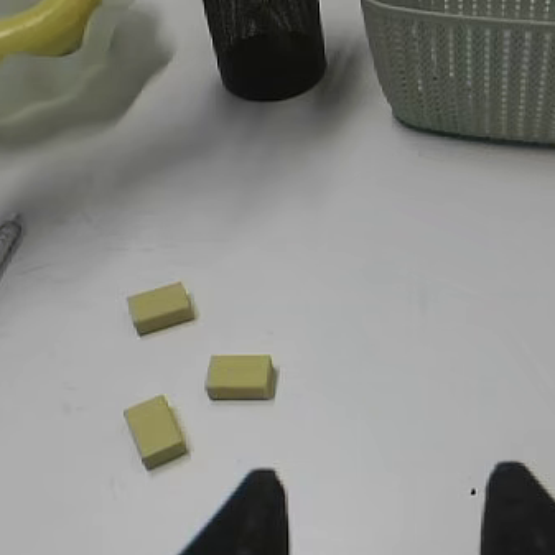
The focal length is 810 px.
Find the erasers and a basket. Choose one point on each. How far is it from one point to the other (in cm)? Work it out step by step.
Erasers: at (241, 376), depth ≈ 40.0 cm
Basket: at (534, 65), depth ≈ 45.4 cm
Gap in the image plane ≈ 23.2 cm
Depth gap = 45.4 − 40.0 = 5.4 cm
Straight-line distance = √(gap in the image plane² + depth gap²) = √(23.2² + 5.4²) = 23.8 cm
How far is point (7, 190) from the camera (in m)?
0.514
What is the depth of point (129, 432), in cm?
39.7
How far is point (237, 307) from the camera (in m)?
0.442
